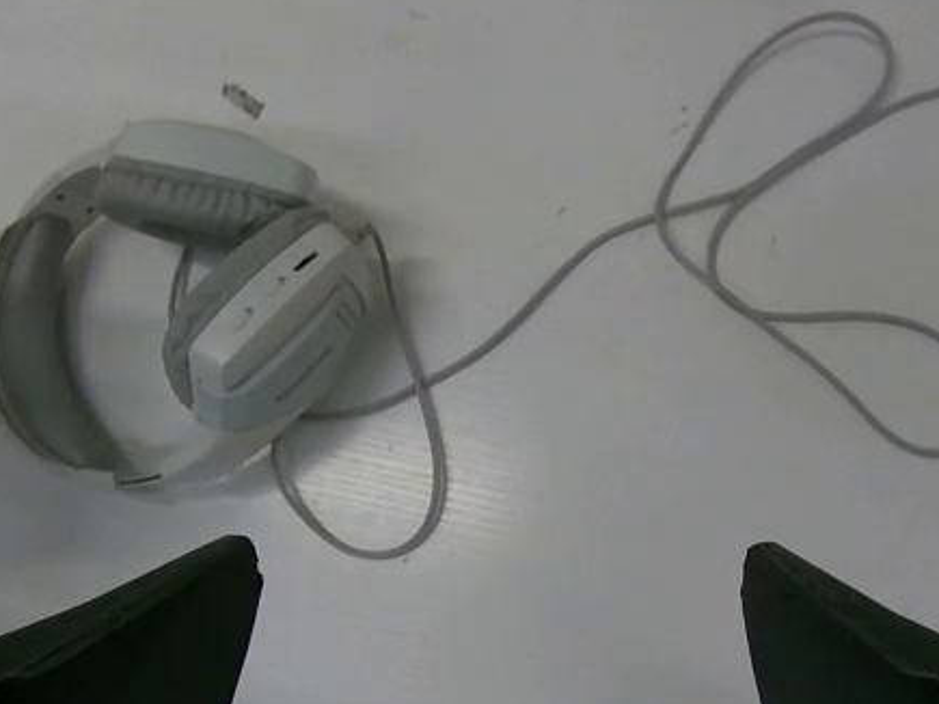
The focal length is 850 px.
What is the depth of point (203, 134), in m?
0.410
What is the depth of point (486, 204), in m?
0.480
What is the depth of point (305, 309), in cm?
39.6
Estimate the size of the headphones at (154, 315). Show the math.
Physical span ≈ 21.1 cm
Opposite edges: (26, 445), (305, 165)
Apparent span = √((305 - 26)² + (445 - 165)²) = 395 px
